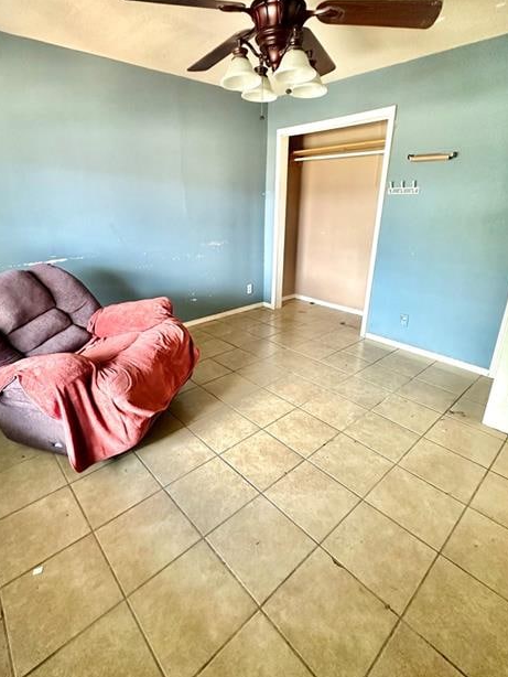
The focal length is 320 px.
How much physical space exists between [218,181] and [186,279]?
3.65ft

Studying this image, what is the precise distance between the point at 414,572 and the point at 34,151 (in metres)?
3.35

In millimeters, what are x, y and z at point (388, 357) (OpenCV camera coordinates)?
(1209, 155, 3008)

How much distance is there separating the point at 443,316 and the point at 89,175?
3.23 m

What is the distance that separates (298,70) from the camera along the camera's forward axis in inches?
51.2

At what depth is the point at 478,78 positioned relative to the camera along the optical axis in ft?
7.32

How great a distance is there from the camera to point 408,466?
1819mm

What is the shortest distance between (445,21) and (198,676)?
135 inches

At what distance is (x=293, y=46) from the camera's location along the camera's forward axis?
1.30 meters

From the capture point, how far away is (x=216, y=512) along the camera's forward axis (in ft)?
5.06

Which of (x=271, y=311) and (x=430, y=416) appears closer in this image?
(x=430, y=416)

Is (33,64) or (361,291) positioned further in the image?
(361,291)

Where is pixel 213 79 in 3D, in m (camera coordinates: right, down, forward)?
(-0.39, -2.46, 2.86)

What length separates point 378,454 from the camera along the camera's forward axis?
1893mm

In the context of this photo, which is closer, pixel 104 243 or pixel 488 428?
pixel 488 428

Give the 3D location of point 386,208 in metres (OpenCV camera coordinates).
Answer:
(1.20, -1.20, 2.92)

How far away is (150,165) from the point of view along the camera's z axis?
9.27 ft

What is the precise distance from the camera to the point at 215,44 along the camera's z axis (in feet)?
7.12

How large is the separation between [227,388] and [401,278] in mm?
1898

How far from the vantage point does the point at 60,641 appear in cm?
110

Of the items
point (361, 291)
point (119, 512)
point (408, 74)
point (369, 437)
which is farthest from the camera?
point (361, 291)

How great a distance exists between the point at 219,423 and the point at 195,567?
0.85m

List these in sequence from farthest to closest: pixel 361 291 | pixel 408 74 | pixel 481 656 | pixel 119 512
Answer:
pixel 361 291
pixel 408 74
pixel 119 512
pixel 481 656
